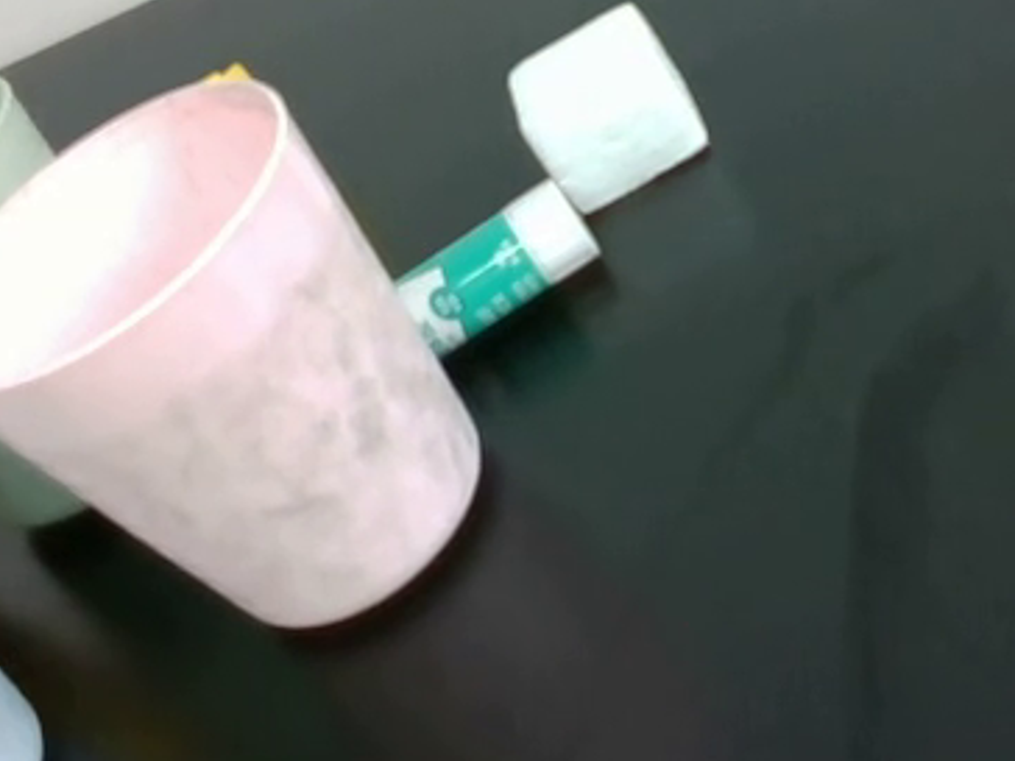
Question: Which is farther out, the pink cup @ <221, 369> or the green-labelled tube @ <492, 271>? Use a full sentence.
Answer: Of the pink cup @ <221, 369> and the green-labelled tube @ <492, 271>, the one with the larger depth is the green-labelled tube.

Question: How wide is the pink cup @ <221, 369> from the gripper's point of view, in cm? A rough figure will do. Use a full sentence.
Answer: The width across the pink cup @ <221, 369> works out to 6 centimetres.

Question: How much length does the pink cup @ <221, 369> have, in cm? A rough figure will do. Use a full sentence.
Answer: The physical length of the pink cup @ <221, 369> comes to roughly 10 centimetres.

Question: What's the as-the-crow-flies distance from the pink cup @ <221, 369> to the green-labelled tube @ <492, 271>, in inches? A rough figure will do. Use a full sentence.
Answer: The distance from the pink cup @ <221, 369> to the green-labelled tube @ <492, 271> is 3 inches.

